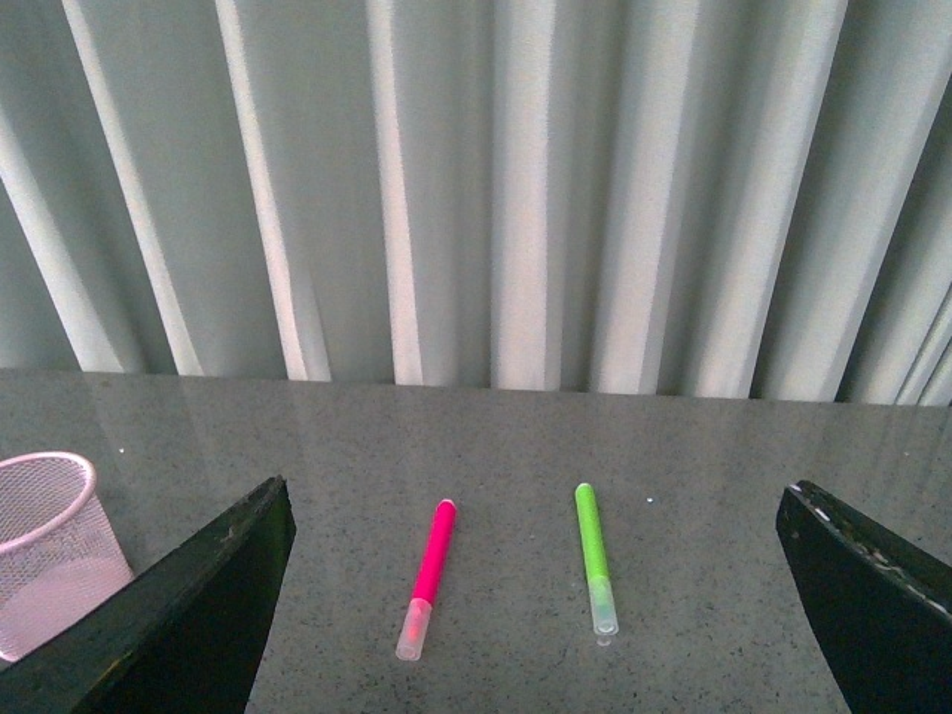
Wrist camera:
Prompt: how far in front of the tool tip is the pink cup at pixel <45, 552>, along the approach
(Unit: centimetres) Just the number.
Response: 15.3

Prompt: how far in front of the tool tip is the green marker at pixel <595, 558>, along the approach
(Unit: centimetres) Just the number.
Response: 22.0

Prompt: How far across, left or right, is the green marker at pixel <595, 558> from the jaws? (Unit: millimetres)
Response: right: 76

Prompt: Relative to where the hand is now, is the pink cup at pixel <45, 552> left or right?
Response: left

